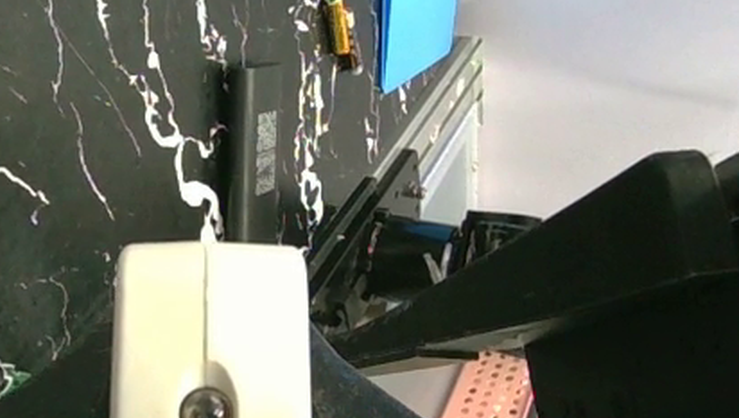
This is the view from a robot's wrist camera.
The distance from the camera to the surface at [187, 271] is 0.090 m.
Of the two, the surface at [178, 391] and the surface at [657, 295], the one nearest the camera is the surface at [178, 391].
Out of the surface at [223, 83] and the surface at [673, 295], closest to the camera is the surface at [673, 295].
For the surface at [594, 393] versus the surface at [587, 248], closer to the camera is the surface at [587, 248].
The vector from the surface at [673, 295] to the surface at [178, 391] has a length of 0.104 m.
